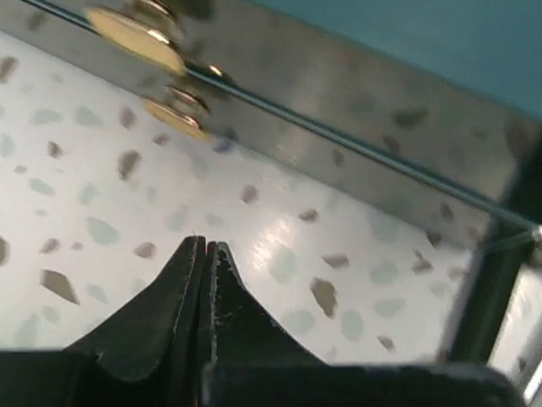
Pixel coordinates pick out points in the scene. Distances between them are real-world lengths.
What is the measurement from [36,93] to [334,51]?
233 millimetres

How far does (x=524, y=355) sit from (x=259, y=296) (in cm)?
13.7

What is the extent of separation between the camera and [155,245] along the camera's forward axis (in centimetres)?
29.6

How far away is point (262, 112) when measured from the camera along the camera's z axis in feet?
0.770

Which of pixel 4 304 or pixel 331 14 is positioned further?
pixel 4 304

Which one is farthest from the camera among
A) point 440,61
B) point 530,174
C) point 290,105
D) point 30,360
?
point 290,105

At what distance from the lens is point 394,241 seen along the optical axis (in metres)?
0.293

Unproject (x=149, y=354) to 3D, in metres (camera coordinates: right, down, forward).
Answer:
(-0.017, 0.021, 0.074)

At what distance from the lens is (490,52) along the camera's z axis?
143 millimetres

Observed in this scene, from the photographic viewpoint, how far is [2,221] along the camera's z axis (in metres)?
0.301

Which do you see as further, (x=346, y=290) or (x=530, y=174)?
(x=346, y=290)

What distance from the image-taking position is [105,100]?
0.314 metres

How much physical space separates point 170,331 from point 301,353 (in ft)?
0.070

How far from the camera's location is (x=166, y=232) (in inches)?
11.71

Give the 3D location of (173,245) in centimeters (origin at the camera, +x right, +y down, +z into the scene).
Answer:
(-5.5, 2.3, 29.6)

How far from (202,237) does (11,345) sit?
0.659 ft

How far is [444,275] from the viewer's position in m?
0.289

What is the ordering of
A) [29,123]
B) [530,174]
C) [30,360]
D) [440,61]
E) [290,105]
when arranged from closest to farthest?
[30,360] → [440,61] → [530,174] → [290,105] → [29,123]

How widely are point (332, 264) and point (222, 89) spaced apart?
11.8 centimetres

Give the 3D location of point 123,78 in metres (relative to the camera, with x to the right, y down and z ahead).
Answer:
(-0.084, -0.071, 0.291)

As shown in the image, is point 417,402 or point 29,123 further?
point 29,123

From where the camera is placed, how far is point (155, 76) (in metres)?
0.260

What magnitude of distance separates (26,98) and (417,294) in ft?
0.840
